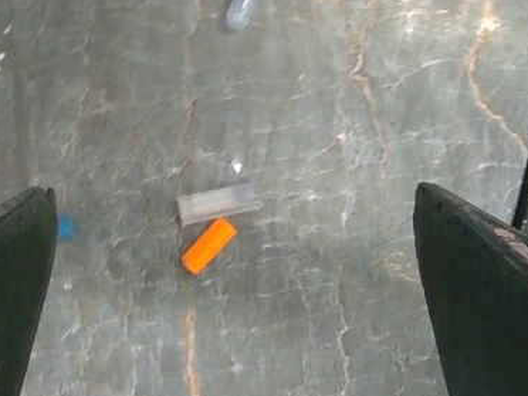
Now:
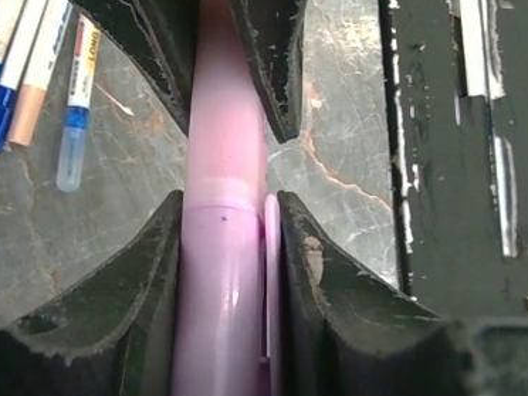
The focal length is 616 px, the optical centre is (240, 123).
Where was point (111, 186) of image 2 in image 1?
[271, 39]
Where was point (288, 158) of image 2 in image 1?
[446, 69]
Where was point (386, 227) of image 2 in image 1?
[517, 169]
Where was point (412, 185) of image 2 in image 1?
out of view
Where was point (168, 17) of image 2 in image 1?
moved
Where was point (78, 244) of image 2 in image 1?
[225, 84]
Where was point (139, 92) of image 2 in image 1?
out of view
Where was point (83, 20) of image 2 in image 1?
out of view
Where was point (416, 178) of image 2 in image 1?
out of view
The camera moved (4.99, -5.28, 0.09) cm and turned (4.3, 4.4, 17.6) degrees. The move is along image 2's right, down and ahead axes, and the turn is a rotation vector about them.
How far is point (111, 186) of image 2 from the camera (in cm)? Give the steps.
Match in image 1: (271, 39)
Lens distortion: small
With the camera's turn undone = (271, 39) rotated by (-4.3, -4.4, -17.6) degrees = (205, 87)
Shift in y = 87 - 186 = -99 px
Pixels from centre = 87 - 123 = -36 px
Depth = (focal length × move down - pixels from centre × move ahead) / shift = (616 × (-5.28) - (-36) × 0.09) / (-99) = (-3252.48 - (-3.24)) / (-99) = -3249.24 / (-99) = 32.8 cm
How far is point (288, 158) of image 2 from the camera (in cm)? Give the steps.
Match in image 1: (446, 69)
Lens distortion: small
With the camera's turn undone = (446, 69) rotated by (-4.3, -4.4, -17.6) degrees = (376, 64)
Shift in y = 64 - 158 = -94 px
Pixels from centre = 64 - 123 = -59 px
Depth = (focal length × move down - pixels from centre × move ahead) / shift = (616 × (-5.28) - (-59) × 0.09) / (-94) = (-3252.48 - (-5.31)) / (-94) = -3247.17 / (-94) = 34.5 cm
